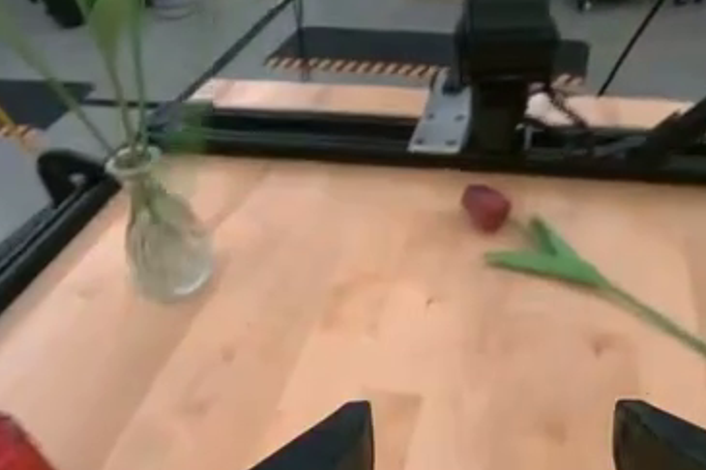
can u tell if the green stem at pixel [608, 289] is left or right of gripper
right

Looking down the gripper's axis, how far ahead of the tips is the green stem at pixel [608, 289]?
37.6 cm

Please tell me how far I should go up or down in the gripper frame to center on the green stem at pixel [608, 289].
down: 8.1 cm

